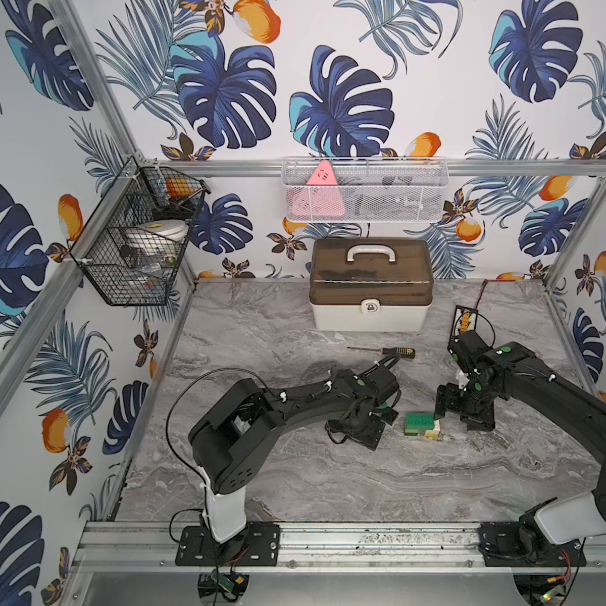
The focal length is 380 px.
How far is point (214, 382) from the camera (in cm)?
100.1
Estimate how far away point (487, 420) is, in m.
0.751
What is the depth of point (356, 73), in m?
0.800
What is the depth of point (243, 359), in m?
1.049
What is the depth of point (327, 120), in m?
0.871
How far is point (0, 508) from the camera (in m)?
0.586
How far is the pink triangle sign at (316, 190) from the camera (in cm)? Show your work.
Endpoints: (316, 164), (316, 216)
True size ≈ 12.2 cm
Apparent size = 216 − 164 = 52 px
Distance = focal length × true size / apparent size = 380 × 12.2 / 52 = 89.2 cm
